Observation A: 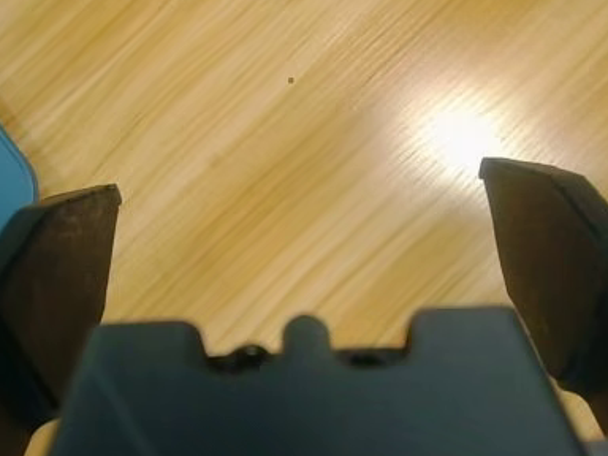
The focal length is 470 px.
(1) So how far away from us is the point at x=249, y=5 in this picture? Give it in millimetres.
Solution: 302 millimeters
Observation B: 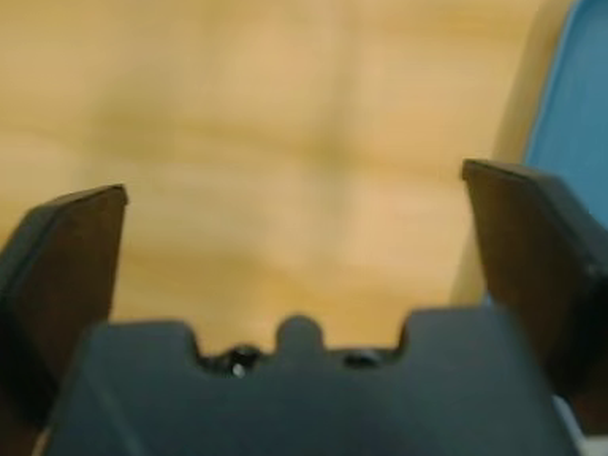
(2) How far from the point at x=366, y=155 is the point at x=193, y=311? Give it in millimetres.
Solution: 101 millimeters
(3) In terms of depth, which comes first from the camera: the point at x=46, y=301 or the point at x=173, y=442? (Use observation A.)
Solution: the point at x=173, y=442
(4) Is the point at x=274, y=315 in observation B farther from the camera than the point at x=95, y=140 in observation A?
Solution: no
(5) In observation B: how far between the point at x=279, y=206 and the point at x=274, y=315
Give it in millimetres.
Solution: 47 millimeters
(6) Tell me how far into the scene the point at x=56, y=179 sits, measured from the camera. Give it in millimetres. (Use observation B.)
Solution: 223 millimeters
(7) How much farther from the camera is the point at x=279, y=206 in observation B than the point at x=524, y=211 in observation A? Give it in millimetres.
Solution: 102 millimeters
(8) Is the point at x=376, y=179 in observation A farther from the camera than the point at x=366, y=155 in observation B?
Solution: yes
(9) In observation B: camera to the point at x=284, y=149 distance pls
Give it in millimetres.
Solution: 207 millimeters
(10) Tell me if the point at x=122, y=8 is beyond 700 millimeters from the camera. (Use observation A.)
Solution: no
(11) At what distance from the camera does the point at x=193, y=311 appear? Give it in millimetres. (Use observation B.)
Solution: 206 millimeters
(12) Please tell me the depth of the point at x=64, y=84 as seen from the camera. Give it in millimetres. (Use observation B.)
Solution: 227 millimeters
